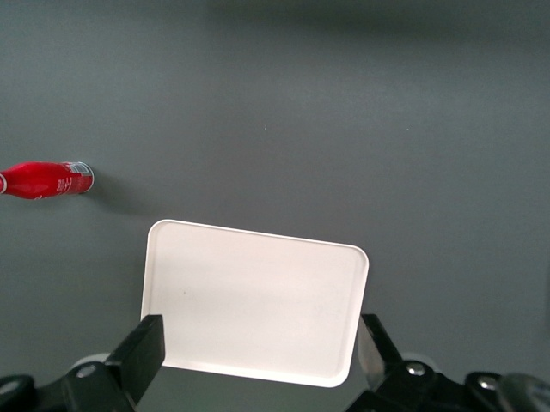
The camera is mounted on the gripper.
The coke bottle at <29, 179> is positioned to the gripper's left.
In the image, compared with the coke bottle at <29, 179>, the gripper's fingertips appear lower.
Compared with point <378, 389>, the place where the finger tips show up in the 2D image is higher.
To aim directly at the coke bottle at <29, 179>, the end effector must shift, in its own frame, up.
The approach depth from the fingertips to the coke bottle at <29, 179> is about 20.5 centimeters.
